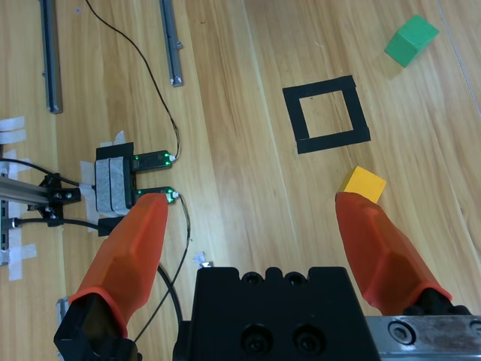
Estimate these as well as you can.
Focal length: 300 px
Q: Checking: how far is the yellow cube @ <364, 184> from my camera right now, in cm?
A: Approx. 35.5 cm.
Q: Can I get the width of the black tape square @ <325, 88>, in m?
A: Approx. 0.101 m.
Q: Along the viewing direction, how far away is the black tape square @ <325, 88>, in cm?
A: Approx. 42.3 cm.
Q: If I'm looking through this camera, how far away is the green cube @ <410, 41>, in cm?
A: Approx. 38.5 cm.
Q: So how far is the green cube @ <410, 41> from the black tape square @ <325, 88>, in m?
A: Approx. 0.121 m.
